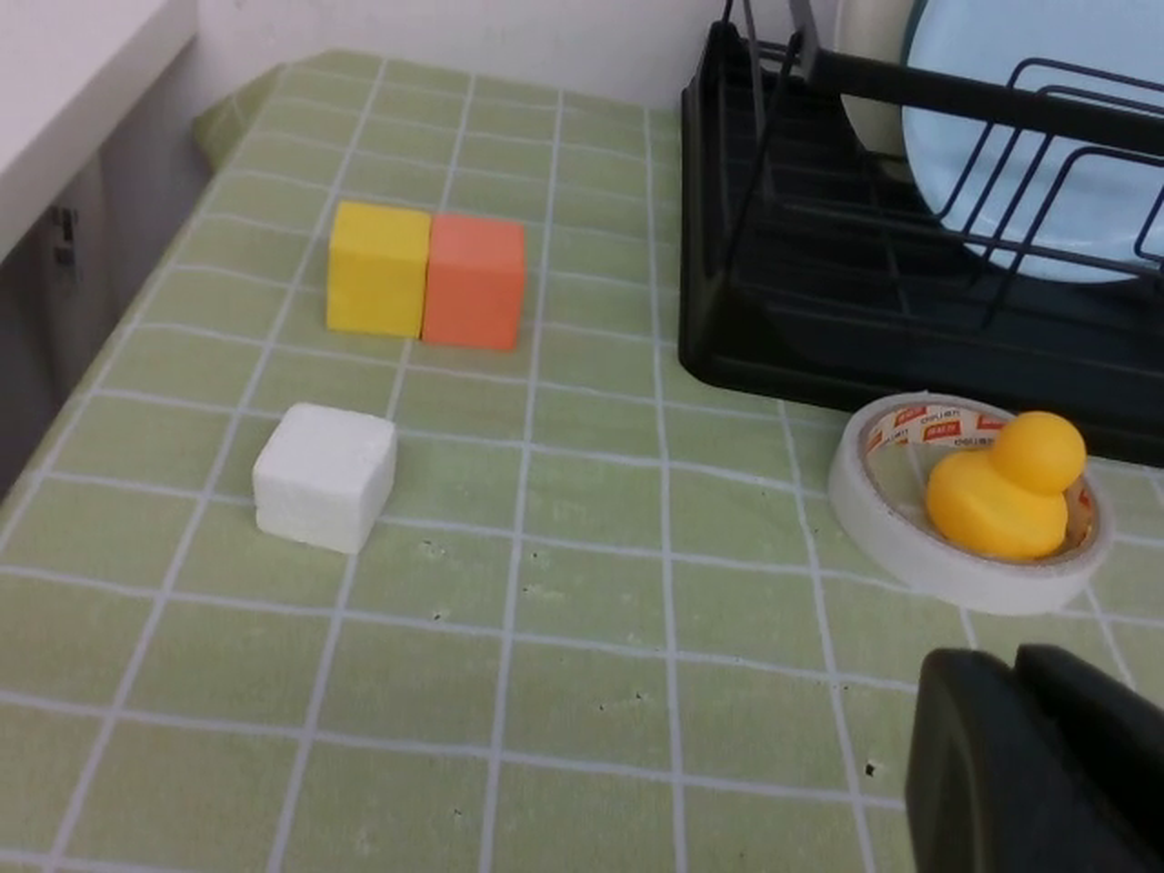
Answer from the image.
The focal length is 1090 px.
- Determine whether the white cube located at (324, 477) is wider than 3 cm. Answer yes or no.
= Yes
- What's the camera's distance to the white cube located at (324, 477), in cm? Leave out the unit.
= 31.9
